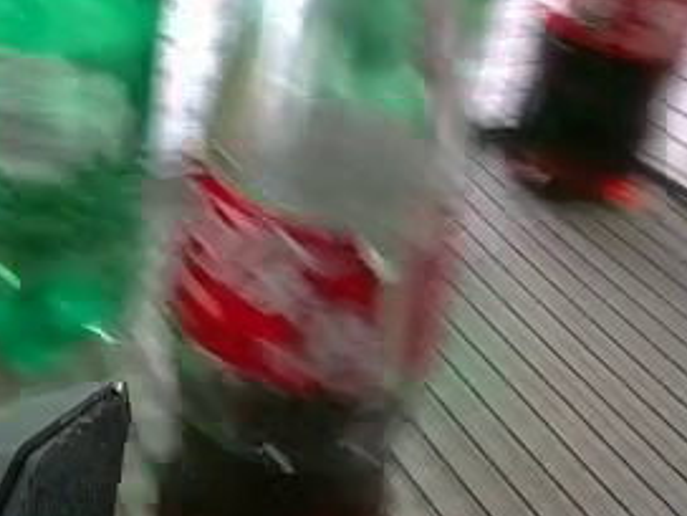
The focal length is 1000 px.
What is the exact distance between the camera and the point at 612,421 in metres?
0.299

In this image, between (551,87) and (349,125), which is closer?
(349,125)

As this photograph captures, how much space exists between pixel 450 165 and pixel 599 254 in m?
0.224

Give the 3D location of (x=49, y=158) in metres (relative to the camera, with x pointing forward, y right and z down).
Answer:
(0.232, -0.068, -0.023)

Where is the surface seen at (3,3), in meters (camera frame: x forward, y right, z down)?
(0.215, -0.072, -0.053)

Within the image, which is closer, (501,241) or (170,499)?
(170,499)

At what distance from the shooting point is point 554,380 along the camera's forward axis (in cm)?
31.2

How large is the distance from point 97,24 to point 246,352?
8.6cm

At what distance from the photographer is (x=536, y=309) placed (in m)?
0.345

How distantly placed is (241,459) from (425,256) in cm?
5.8

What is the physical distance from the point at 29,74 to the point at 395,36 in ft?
0.313

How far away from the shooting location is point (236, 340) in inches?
7.09

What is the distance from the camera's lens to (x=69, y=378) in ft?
0.893

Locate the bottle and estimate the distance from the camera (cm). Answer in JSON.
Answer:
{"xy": [296, 317], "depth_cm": 17.2}

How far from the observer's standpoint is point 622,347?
33.4 cm

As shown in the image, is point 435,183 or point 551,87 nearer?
point 435,183

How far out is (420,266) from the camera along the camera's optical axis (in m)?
0.176

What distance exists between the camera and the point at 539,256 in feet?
1.229
